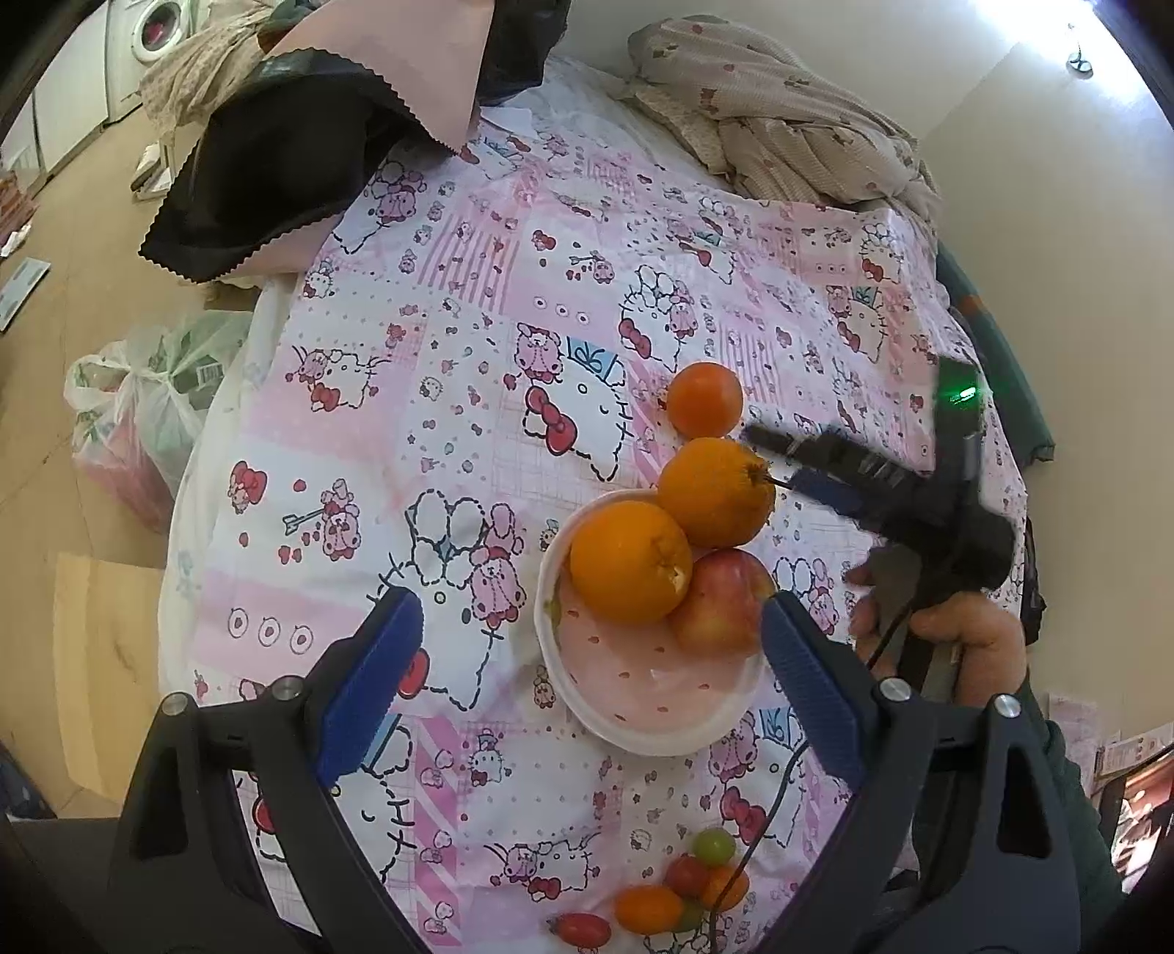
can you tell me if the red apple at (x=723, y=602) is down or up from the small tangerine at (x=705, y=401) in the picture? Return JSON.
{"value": "down"}

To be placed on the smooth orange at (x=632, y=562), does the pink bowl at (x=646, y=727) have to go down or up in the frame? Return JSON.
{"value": "up"}

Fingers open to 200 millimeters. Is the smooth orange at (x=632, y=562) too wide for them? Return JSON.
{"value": false}

